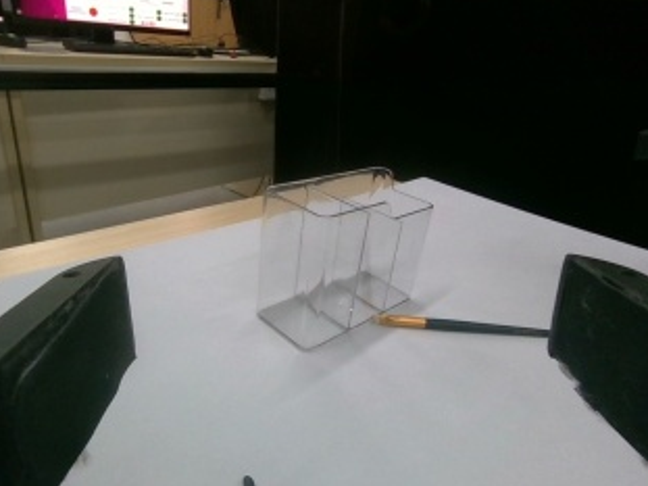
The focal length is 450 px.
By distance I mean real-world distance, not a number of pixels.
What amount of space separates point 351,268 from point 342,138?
47.21 inches

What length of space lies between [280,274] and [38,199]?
135.1 centimetres

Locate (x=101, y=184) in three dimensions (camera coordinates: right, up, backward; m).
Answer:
(-0.755, 0.198, -1.476)

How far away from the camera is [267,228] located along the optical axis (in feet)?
0.988

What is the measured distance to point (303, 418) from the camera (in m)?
0.254

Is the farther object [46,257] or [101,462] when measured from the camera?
[46,257]

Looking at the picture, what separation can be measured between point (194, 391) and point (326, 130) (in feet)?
4.219

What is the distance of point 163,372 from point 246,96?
1.694m

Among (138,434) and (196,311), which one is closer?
(138,434)

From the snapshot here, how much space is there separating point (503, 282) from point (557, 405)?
0.161 metres

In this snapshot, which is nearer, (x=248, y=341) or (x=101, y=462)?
(x=101, y=462)

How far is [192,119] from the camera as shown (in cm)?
163.6

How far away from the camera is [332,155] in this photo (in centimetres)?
150.3

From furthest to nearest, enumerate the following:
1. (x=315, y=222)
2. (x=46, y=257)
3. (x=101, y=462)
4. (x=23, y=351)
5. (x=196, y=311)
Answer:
1. (x=46, y=257)
2. (x=196, y=311)
3. (x=315, y=222)
4. (x=101, y=462)
5. (x=23, y=351)

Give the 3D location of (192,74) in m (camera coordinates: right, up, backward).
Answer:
(-0.372, 0.478, -1.250)

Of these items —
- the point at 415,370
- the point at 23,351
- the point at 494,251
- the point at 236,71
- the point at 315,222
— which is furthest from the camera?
the point at 236,71

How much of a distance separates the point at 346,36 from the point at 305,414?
51.82 inches

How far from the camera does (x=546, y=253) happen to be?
1.695 ft

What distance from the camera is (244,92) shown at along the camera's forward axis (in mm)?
1793

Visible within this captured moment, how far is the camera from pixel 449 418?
27.0 centimetres

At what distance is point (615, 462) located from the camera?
0.258 meters

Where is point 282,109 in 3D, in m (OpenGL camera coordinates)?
(-0.134, 0.424, -1.426)

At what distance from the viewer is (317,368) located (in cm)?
29.4
